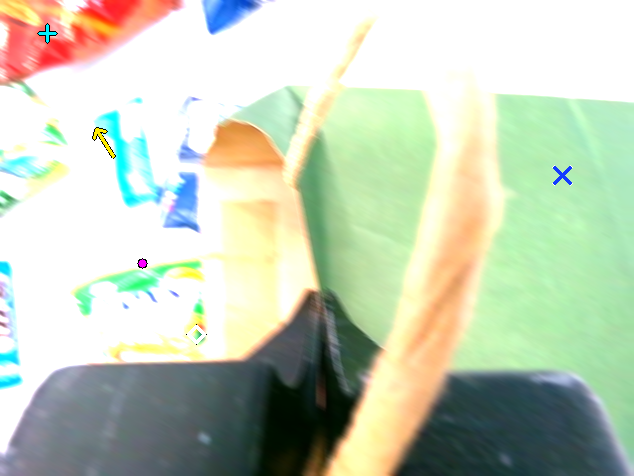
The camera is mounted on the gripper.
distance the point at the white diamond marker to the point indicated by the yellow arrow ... 260 mm
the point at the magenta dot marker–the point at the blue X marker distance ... 363 mm
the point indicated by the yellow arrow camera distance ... 424 mm
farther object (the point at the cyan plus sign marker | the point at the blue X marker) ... the point at the cyan plus sign marker
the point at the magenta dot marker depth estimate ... 377 mm
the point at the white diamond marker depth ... 344 mm
